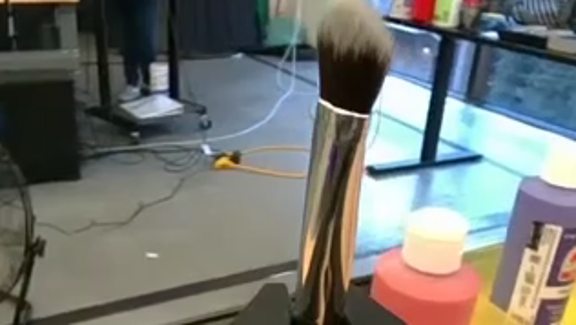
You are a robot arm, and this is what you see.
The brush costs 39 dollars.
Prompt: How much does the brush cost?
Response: 39 dollars

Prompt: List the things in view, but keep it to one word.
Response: Brush

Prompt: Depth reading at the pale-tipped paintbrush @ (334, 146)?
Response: From the viewpoint of this photo, the pale-tipped paintbrush @ (334, 146) is 0.08 meters away.

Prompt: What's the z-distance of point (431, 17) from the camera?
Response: The depth at point (431, 17) is 2.68 meters.

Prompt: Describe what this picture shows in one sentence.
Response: A brush with a shiny metallic ferrule is held upright by a gripper in a room with paint-like bottles, tables and cables on a grey floor.

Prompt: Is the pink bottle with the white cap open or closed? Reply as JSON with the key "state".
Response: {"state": "closed"}

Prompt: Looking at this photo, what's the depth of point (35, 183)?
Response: The depth at point (35, 183) is 2.66 meters.

